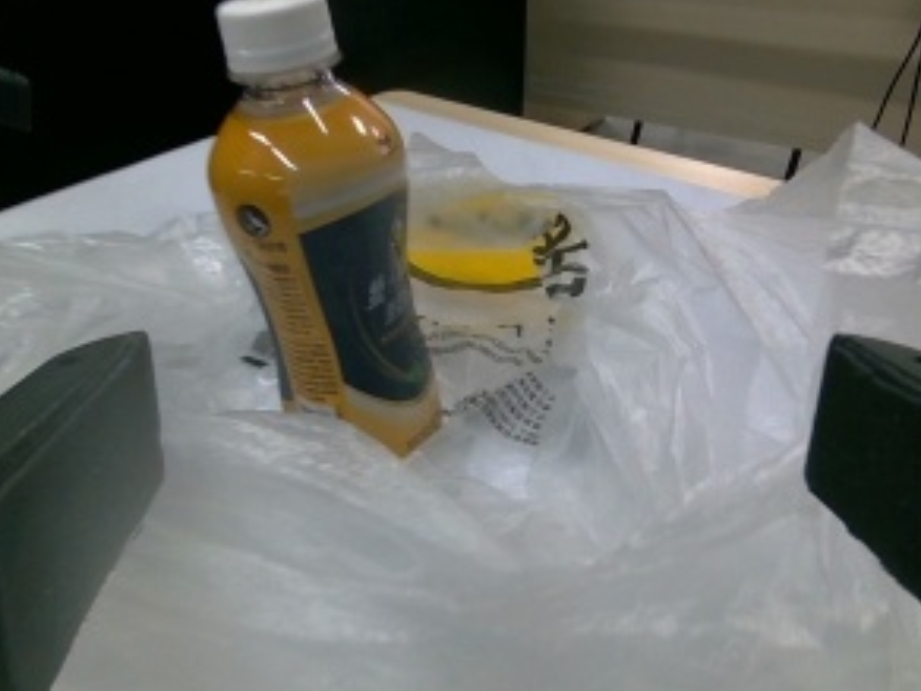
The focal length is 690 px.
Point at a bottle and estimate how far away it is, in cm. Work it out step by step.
Pixel: (329, 231)
Endpoints: (228, 235), (403, 212)
Span in pixels = √((403 − 228)² + (235 − 212)²) = 177 px
Actual span ≈ 5.2 cm
Distance = focal length × actual span / span in pixels = 690 × 5.2 / 177 = 20.3 cm
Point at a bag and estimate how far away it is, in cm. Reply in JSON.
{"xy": [462, 563], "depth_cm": 21.6}
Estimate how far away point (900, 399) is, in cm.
7.0
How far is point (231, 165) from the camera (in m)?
0.186
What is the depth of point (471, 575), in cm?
21.2
